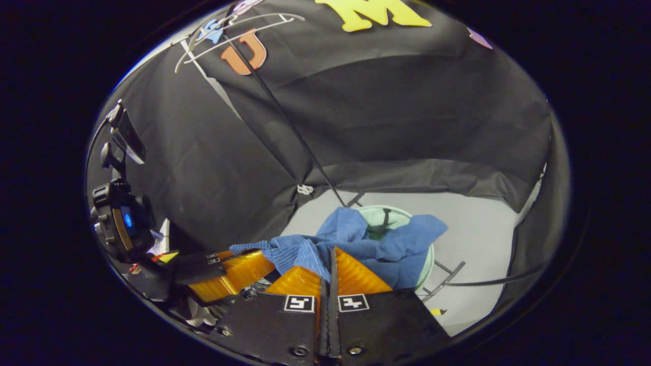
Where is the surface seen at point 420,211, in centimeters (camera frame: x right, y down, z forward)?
(52.0, 15.4, 79.1)

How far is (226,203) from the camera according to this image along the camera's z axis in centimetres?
105.4

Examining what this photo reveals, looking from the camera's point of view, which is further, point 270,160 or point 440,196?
point 270,160

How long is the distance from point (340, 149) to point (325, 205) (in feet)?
1.397

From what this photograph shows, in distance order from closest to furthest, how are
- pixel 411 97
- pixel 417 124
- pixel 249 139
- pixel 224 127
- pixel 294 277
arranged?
pixel 294 277
pixel 411 97
pixel 417 124
pixel 224 127
pixel 249 139

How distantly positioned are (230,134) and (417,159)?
1078 mm

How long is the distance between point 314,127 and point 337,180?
0.422 meters

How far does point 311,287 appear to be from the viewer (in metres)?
0.082

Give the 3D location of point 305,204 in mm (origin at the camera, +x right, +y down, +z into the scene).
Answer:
(-157, 141, 1151)

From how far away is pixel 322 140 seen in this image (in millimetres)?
837

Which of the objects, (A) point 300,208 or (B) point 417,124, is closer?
(B) point 417,124

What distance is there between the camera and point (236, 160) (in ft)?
2.902

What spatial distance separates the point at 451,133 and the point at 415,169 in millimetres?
349

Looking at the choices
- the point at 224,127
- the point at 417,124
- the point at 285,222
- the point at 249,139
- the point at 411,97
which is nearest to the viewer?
the point at 411,97

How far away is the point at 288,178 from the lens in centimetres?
117.8

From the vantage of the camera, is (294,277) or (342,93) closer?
(294,277)

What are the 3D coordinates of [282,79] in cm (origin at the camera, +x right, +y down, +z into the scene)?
(-20.6, -56.5, 57.3)

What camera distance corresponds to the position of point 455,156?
64.1 centimetres

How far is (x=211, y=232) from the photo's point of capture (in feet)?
3.227

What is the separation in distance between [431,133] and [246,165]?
41.59 inches

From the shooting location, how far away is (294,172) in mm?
1129

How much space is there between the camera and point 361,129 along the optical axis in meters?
0.713
